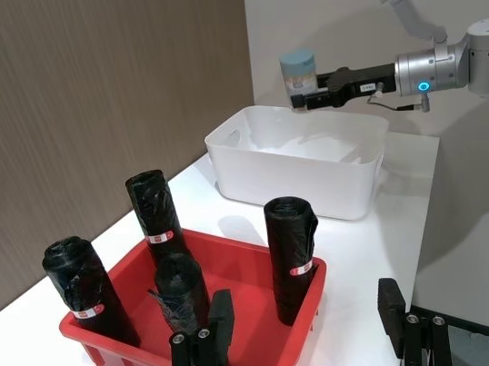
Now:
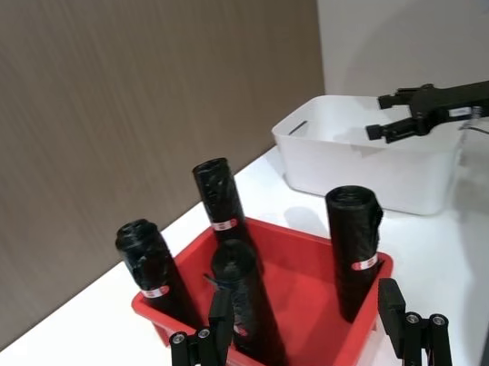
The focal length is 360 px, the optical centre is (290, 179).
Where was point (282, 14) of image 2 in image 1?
[212, 24]
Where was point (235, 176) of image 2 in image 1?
[169, 187]
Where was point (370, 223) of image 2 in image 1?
[306, 232]
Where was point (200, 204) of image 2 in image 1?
[128, 217]
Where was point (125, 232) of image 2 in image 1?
[55, 252]
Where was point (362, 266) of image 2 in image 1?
[299, 271]
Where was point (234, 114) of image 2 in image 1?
[163, 123]
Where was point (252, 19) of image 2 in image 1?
[181, 27]
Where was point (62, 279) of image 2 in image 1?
out of view
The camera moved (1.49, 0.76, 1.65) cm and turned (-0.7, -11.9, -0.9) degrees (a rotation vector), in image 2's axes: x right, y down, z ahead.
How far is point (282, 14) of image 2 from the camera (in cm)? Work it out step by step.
Same point in image 1: (212, 24)
Lens distortion: small
Without the rotation = (212, 24) rotated by (0.7, 11.9, 0.9) degrees = (290, 22)
Shift in x = 290 - 282 = 8 px, too small to triangulate
Depth ≈ 76.0 cm
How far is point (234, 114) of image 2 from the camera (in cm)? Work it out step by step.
Same point in image 1: (163, 123)
Lens distortion: small
Without the rotation = (163, 123) rotated by (0.7, 11.9, 0.9) degrees = (243, 120)
Shift in x = 243 - 234 = 9 px, too small to triangulate
Depth ≈ 70.5 cm
